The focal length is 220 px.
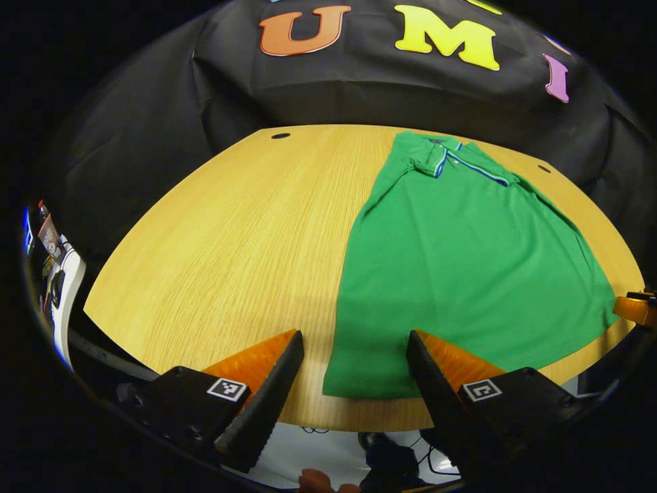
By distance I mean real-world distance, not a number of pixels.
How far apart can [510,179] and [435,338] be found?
379 mm

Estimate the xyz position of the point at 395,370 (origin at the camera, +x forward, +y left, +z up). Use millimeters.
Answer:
(126, -44, -100)

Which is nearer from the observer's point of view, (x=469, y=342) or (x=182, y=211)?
(x=469, y=342)

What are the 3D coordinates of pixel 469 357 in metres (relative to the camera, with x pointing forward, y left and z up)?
(0.089, -0.077, -0.072)

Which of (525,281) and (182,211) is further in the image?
(182,211)

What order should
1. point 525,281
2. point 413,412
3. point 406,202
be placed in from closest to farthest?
point 413,412
point 525,281
point 406,202

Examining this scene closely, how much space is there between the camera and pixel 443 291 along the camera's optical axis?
0.164m

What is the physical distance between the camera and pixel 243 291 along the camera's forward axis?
0.616 feet

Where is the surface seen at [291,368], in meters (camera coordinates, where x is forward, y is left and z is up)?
(0.114, 0.026, -0.083)

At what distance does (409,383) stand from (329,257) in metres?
0.142

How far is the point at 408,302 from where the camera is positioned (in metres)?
0.162

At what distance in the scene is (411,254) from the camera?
0.197 m

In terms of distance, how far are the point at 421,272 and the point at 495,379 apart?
132mm

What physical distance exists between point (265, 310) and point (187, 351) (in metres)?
0.091

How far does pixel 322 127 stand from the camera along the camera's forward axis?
56.2 centimetres

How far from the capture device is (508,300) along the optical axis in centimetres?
14.3

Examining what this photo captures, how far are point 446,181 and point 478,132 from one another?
47.6 centimetres

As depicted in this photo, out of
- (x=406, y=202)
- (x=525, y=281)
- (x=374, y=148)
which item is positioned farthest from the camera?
(x=374, y=148)

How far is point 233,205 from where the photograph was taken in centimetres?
28.7

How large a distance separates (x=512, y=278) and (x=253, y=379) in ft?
0.770

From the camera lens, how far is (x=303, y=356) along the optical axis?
0.463 ft

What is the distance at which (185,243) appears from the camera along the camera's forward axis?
240 mm

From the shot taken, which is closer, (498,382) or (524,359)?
(498,382)
